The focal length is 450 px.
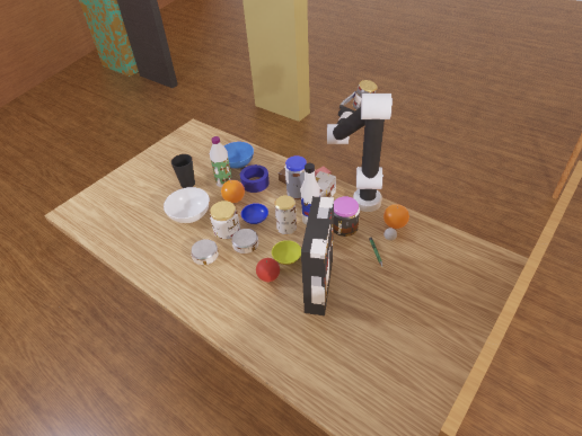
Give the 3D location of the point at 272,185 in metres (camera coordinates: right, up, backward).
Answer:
(-0.070, 0.123, -1.666)

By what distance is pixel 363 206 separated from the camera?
1.524m

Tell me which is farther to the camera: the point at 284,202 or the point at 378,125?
the point at 284,202

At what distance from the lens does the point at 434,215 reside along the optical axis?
8.233 feet

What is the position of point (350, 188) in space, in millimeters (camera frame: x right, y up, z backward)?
(212, 107, -1630)

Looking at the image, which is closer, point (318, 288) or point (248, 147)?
point (318, 288)

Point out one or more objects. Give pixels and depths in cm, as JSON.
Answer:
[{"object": "can", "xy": [245, 241], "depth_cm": 142.4}, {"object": "jar", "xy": [294, 176], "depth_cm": 151.9}, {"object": "bowl", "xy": [186, 205], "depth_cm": 160.1}]

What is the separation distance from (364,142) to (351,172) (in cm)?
144.4

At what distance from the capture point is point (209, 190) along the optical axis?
166.2 cm

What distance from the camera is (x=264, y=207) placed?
155.0 cm

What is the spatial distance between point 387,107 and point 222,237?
2.138ft

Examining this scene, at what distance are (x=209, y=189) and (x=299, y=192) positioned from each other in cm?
34.9

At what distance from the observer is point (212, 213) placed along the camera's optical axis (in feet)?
4.690

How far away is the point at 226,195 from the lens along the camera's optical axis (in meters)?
1.561

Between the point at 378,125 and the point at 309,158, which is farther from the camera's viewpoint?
the point at 309,158

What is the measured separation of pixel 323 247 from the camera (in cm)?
108.8

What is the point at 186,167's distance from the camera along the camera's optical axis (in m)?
1.599

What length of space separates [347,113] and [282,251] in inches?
24.91
